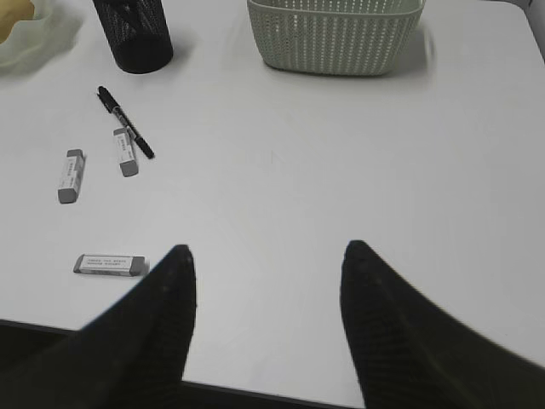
- wrist-cam end effector alignment to the dark strip at pixel (x=34, y=336): 183 millimeters left, 169 millimeters down
- approach-axis distance from the gripper tips to the pen at pixel (x=125, y=122): 357 millimeters
- the pen at pixel (x=125, y=122) side-to-side offset from the jaws: 153 millimeters left
